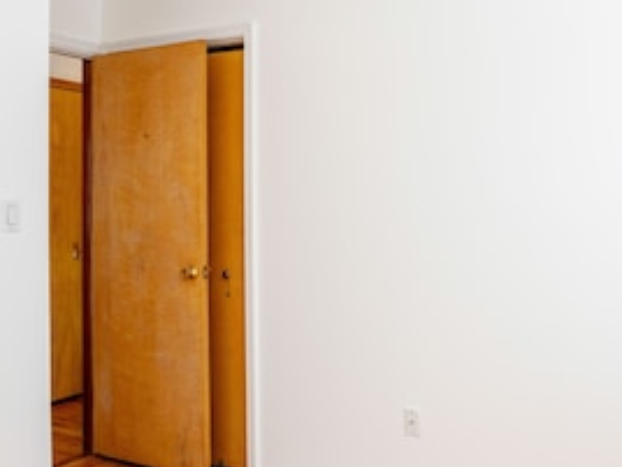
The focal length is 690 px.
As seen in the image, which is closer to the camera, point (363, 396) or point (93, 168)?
point (363, 396)

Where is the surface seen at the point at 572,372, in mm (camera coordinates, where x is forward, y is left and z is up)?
(2569, -1011, -537)

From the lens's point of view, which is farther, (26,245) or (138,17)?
(138,17)

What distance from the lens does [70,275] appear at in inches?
200

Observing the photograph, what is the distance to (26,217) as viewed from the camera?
2747 mm

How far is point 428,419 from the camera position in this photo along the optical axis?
2930 mm

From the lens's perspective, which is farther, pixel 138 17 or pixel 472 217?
pixel 138 17

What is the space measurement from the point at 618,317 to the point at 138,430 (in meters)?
2.45

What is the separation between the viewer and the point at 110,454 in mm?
3881

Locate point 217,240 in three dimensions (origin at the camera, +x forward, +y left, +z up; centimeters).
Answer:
(362, 45, -3)

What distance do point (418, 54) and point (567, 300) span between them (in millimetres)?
1188

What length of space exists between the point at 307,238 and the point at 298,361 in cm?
57

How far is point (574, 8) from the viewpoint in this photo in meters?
2.49

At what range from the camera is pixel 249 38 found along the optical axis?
131 inches

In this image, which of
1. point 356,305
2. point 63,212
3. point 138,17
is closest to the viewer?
point 356,305

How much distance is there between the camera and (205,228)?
3444 mm

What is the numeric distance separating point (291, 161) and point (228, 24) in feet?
2.47

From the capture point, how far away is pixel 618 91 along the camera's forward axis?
2424mm

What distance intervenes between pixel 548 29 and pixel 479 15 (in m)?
0.30

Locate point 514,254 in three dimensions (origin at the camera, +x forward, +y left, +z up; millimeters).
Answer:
(2679, -818, -83)

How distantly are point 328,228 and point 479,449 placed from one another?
115 cm

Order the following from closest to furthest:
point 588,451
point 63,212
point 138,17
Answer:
1. point 588,451
2. point 138,17
3. point 63,212

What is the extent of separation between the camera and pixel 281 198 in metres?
3.29
